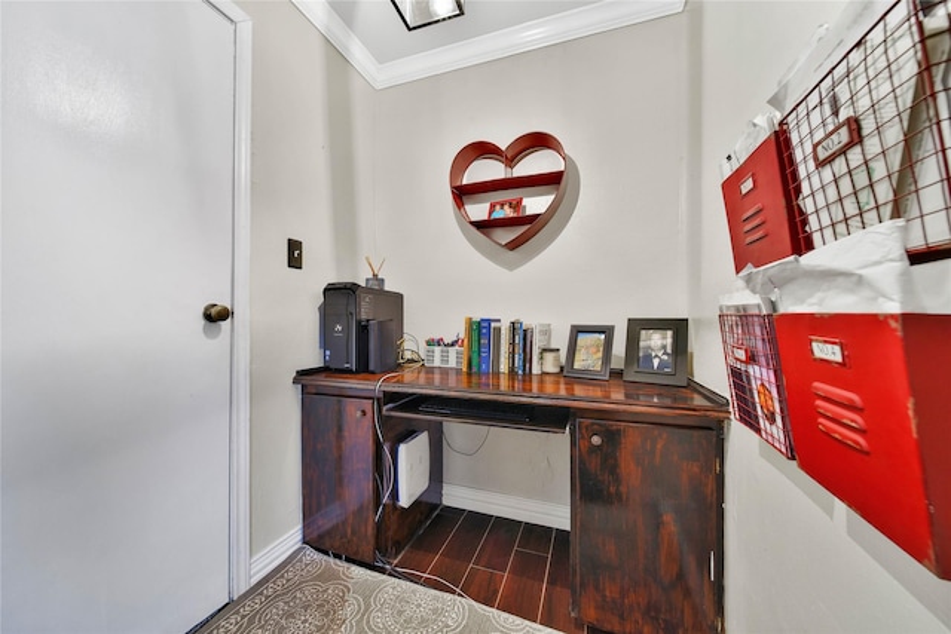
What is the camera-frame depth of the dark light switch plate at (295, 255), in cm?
153.6
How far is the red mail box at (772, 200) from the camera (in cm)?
64.4
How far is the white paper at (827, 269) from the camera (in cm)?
39.4
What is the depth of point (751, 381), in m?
0.736
